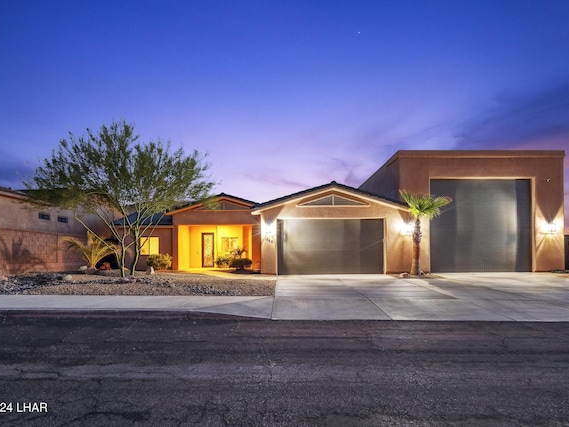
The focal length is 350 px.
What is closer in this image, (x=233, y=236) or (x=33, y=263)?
(x=33, y=263)

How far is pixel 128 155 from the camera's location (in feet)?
42.7

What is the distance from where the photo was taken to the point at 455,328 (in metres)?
7.08

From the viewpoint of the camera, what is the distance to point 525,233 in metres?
18.1

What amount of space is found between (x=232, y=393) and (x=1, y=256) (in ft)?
54.6

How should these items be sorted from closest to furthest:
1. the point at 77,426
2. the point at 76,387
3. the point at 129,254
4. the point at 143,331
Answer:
the point at 77,426 < the point at 76,387 < the point at 143,331 < the point at 129,254

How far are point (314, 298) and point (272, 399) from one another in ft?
21.5

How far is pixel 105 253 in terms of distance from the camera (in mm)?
19475

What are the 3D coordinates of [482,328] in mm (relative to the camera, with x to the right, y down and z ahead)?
(4035, 2343, 7048)

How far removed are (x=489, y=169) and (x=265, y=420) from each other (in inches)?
741

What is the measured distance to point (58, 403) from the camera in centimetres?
386

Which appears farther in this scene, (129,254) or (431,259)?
(129,254)

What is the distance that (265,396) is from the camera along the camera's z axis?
3993mm

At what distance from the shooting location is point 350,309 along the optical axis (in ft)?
28.8

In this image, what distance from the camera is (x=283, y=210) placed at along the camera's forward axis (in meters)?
17.3

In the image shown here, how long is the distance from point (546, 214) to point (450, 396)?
18430 millimetres

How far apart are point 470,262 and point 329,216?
7914 millimetres

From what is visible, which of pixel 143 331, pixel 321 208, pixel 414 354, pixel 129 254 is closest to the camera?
pixel 414 354

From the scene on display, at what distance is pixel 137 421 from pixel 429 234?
669 inches

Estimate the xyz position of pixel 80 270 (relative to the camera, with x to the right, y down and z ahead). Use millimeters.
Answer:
(-10337, 2899, 18262)

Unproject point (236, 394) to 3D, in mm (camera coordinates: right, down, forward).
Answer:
(-545, 2070, 4051)

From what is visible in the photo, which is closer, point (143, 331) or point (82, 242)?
point (143, 331)

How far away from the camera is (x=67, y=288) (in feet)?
37.3
